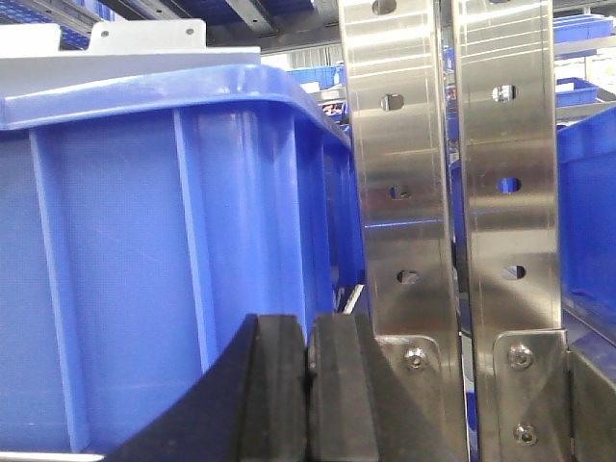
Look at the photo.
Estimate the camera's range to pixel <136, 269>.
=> The depth is 0.207 meters.
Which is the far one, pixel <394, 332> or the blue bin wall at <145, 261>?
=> Pixel <394, 332> is more distant.
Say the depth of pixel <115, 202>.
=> Roughly 0.204 meters.
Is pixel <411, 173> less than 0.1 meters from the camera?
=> No
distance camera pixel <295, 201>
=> Maybe 0.206 meters.
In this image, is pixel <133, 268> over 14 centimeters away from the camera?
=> Yes
